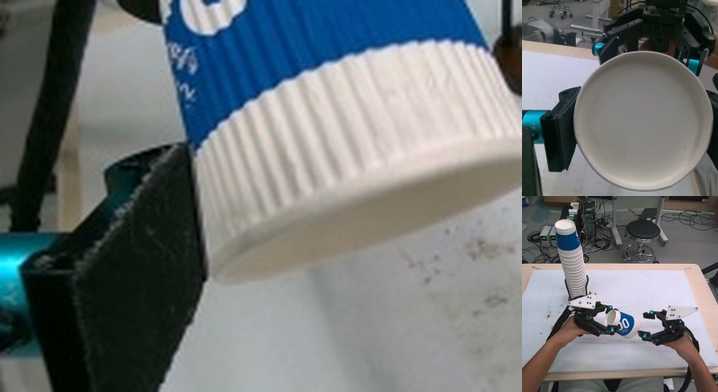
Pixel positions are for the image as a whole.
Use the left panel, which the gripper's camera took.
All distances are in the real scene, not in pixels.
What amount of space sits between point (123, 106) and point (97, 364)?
37.9cm

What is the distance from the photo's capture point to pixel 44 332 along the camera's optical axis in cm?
7.8

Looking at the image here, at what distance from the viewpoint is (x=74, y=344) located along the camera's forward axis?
77 millimetres

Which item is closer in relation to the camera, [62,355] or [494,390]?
[62,355]

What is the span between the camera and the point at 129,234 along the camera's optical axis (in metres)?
0.089

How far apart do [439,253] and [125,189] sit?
203mm

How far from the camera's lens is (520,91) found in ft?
1.165

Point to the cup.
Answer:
[343, 56]

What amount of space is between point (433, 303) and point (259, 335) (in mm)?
73

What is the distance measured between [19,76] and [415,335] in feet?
6.732

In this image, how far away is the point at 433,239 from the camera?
279 millimetres

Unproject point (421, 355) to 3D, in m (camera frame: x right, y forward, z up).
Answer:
(0.062, 0.233, -0.061)

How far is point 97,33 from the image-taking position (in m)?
0.552

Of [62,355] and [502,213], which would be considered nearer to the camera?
[62,355]

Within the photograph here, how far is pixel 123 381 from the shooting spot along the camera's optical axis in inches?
3.34

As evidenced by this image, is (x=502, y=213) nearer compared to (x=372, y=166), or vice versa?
(x=372, y=166)

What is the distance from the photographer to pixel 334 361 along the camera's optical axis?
9.51 inches

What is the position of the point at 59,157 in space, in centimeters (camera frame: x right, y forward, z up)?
(-11.7, 40.4, 2.2)
